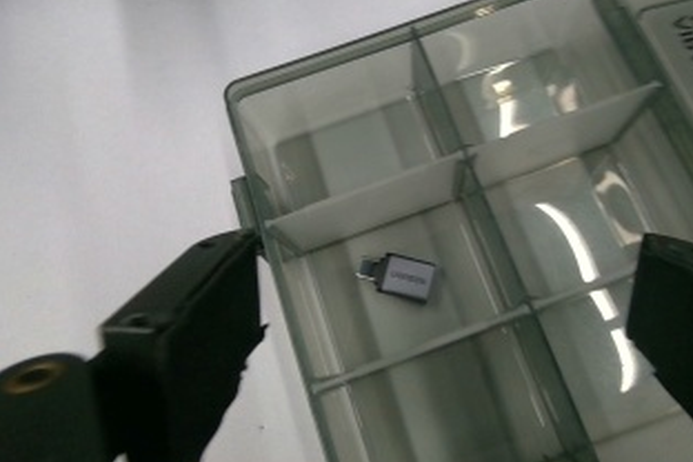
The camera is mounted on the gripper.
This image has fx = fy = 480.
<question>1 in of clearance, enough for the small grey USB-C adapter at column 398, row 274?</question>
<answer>yes</answer>
